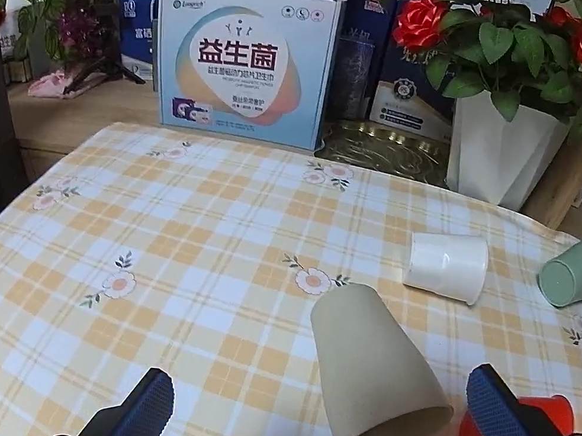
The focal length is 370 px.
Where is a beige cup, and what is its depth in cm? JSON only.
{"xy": [384, 398], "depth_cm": 17.6}
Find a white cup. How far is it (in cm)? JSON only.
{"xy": [446, 264], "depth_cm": 29.3}
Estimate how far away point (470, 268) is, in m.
0.286
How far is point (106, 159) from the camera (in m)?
0.404
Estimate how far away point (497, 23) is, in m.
0.262
